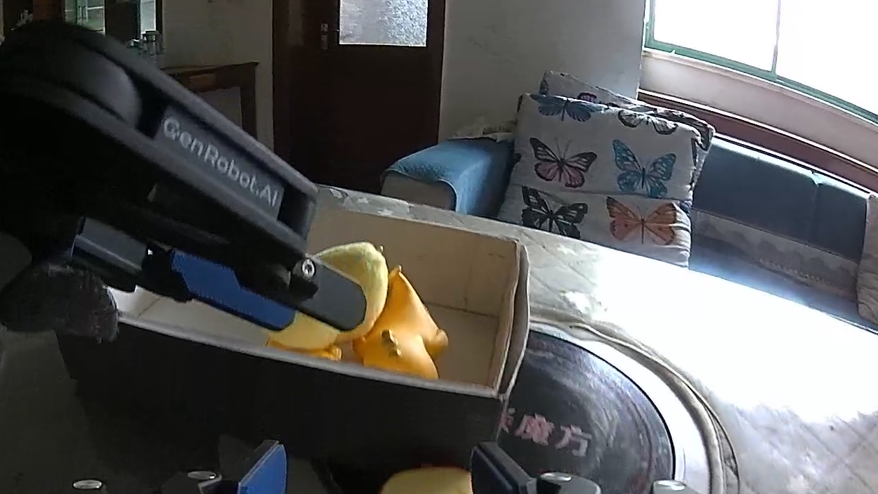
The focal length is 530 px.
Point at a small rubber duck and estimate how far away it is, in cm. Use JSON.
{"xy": [403, 341], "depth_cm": 27.9}
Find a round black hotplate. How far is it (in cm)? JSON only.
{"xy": [579, 417], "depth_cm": 30.7}
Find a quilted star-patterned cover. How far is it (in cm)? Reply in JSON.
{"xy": [808, 395], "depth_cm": 31.2}
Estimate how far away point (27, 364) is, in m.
0.326
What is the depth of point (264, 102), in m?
2.385
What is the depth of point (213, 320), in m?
0.374
